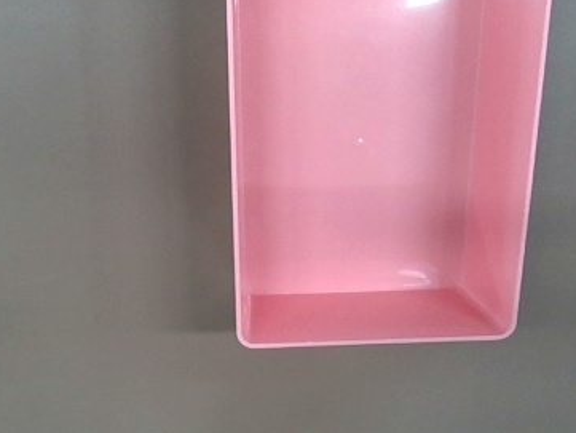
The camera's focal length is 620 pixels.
The spot at pixel (101, 216) is at a depth of 23.2 inches.
The spot at pixel (101, 216) and the spot at pixel (286, 206) are 7.1 inches apart.
From where the picture was taken, the spot at pixel (366, 275) is about 24.9 inches away.
The spot at pixel (160, 198) appears at a camera distance of 23.3 inches.
A string stretched from the spot at pixel (321, 149) to the spot at pixel (117, 83) would measure 7.9 inches.
Straight-line distance, the spot at pixel (366, 275) to the spot at pixel (160, 198): 8.6 inches.
Along the camera's viewing axis, the spot at pixel (262, 203) is 23.7 inches out.
